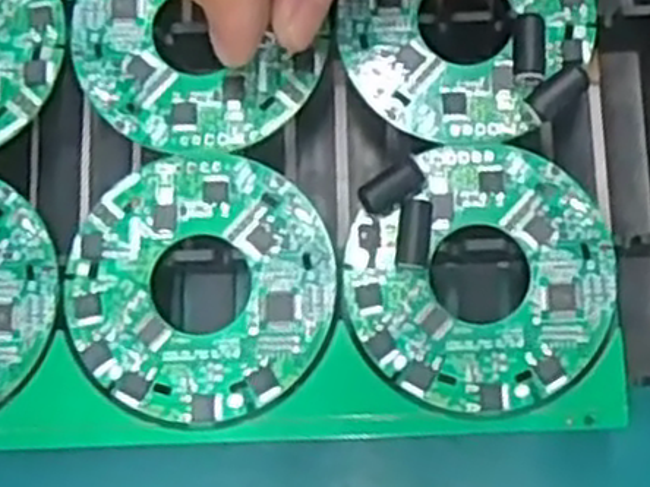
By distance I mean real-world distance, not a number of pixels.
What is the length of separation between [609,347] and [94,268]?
133 millimetres

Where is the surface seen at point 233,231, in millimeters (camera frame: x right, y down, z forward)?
(-24, -3, 265)

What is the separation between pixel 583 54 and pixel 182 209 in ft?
0.373

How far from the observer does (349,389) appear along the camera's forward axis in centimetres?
25.6

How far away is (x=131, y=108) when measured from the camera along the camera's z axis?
0.891ft

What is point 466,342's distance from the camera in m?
0.256

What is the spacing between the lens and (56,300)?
26.5 centimetres

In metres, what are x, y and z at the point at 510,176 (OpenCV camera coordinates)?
(0.049, -0.018, 0.262)

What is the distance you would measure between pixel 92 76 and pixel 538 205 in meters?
0.123

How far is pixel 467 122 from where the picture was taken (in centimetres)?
26.5

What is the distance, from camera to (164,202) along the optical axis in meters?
0.267

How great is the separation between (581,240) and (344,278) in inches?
2.44

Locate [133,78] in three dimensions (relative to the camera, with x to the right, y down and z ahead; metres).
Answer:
(-0.051, -0.044, 0.273)

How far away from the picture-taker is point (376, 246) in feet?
0.857

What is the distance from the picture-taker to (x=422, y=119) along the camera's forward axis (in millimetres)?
267

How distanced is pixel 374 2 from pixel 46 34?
8.9 centimetres

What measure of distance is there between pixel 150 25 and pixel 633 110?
142mm

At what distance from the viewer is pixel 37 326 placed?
0.866 ft
